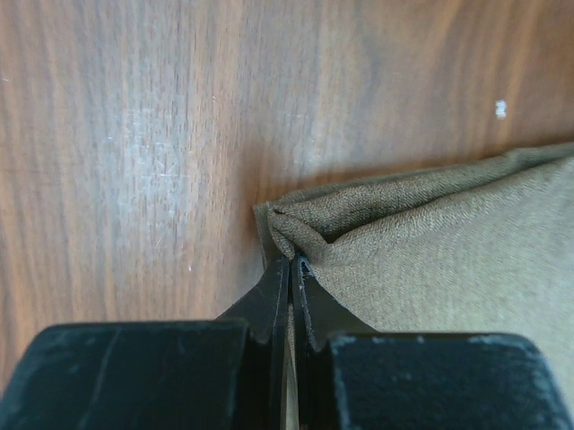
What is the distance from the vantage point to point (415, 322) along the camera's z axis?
188 millimetres

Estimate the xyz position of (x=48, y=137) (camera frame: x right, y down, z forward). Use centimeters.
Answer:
(-9.9, -3.4, 14.1)

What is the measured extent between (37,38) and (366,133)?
5.32 inches

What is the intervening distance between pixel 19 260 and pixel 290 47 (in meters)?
0.150

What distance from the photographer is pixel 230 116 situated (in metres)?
0.149

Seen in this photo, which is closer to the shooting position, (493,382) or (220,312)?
(493,382)

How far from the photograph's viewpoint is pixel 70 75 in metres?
0.135

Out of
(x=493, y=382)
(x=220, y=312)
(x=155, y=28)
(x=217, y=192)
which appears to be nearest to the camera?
(x=493, y=382)

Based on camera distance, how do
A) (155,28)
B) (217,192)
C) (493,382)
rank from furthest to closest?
(217,192), (155,28), (493,382)

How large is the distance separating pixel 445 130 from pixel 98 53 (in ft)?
0.499

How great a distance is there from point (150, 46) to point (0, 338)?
0.152 m

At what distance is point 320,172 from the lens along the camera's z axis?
0.163m

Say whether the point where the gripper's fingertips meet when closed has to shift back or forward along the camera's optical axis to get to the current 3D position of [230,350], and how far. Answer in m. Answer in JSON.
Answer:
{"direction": "back", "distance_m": 0.115}

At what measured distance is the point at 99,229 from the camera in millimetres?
156

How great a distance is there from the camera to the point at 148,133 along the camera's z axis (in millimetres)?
146

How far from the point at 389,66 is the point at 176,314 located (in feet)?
0.506

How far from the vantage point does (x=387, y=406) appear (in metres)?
0.029

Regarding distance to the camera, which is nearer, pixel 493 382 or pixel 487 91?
pixel 493 382

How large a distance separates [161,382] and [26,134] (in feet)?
0.502

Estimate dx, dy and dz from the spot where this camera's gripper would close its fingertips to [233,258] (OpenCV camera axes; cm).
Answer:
(-2.8, 0.0, 2.1)

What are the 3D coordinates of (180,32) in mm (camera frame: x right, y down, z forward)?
(-44, -73, 136)

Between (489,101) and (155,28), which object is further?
(489,101)

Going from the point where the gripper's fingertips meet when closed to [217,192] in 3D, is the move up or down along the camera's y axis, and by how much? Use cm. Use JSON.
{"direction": "up", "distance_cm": 3.1}

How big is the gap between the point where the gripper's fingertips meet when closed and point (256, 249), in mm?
28

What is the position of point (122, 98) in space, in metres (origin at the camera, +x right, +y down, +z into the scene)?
(-0.069, -0.049, 0.141)

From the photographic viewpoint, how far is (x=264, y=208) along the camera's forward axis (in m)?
0.157

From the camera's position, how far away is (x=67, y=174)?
0.147 metres
